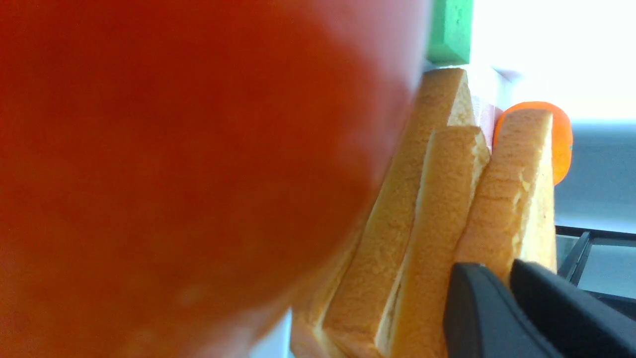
Prompt: Tell me: the spot at pixel column 508, row 206 or the spot at pixel column 459, row 320, which is nearer the camera?
(A) the spot at pixel column 508, row 206
(B) the spot at pixel column 459, row 320
Response: B

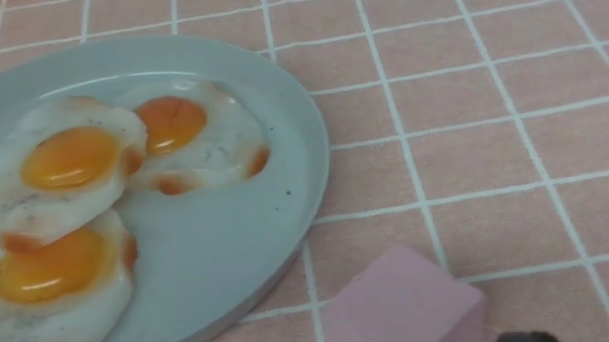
Prompt: Tell me: the spot at pixel column 414, row 326 or the spot at pixel column 369, row 212, which is nearer the camera?
(A) the spot at pixel column 414, row 326
(B) the spot at pixel column 369, row 212
Response: A

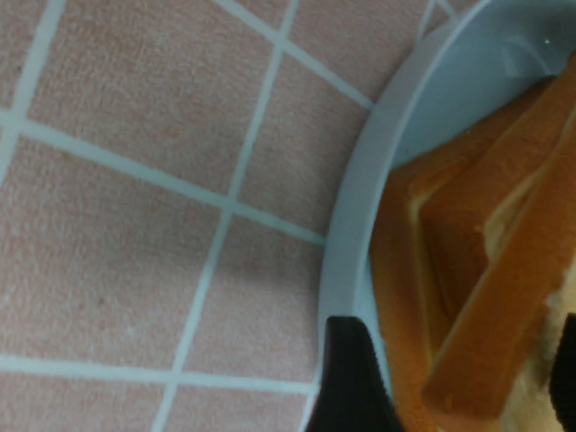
Prompt: Tell me: the spot at pixel column 549, row 43 or the spot at pixel column 241, row 177, which is nearer the camera?
(A) the spot at pixel column 241, row 177
(B) the spot at pixel column 549, row 43
Response: A

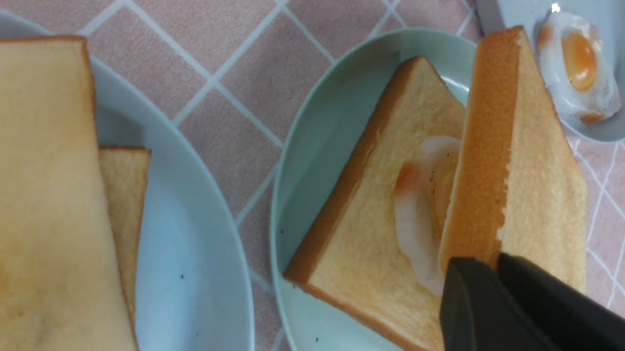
Prompt: Tell me: the spot at pixel column 165, row 326 or the spot at pixel column 13, row 316, which is nearer the camera?
(A) the spot at pixel column 165, row 326
(B) the spot at pixel column 13, row 316
Response: B

